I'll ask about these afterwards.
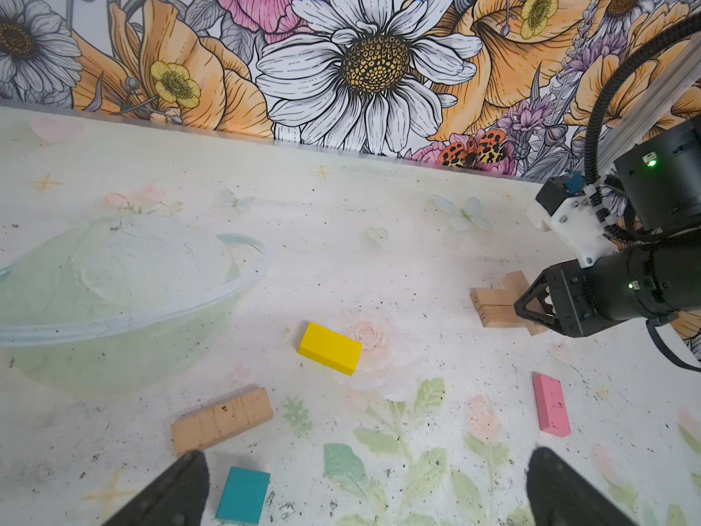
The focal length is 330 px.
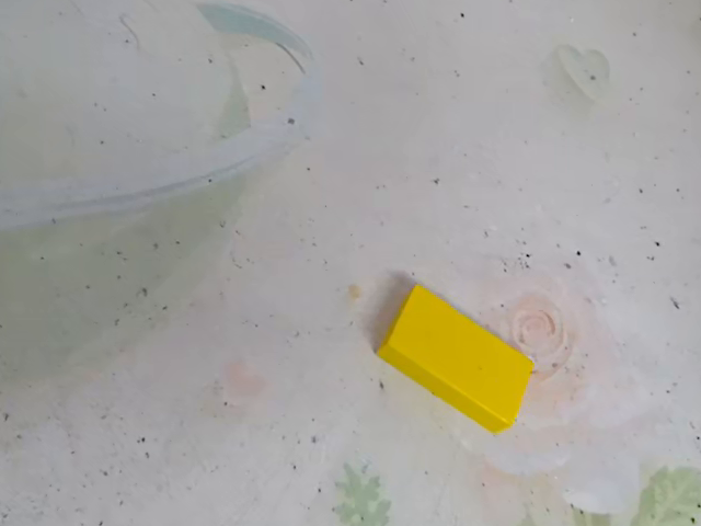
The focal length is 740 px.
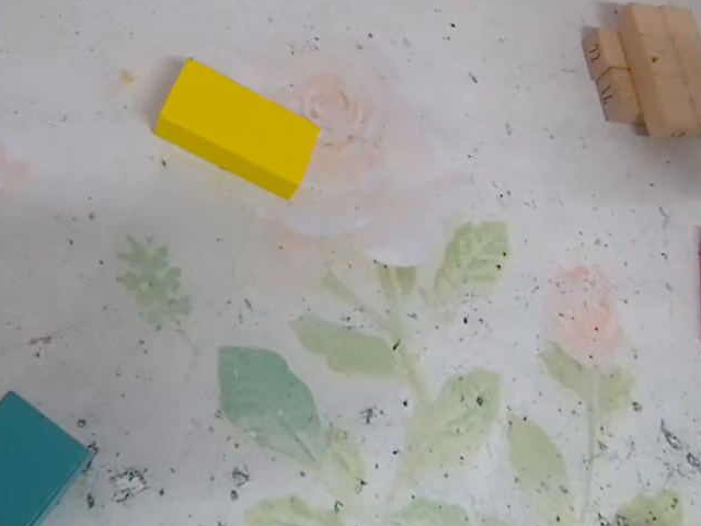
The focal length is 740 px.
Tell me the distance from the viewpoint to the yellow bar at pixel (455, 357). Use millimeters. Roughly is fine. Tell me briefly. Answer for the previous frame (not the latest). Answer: The yellow bar at pixel (455, 357) has a depth from the camera of 302 mm.
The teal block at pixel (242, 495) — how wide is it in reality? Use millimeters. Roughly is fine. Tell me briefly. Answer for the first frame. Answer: The teal block at pixel (242, 495) is approximately 30 mm in width.
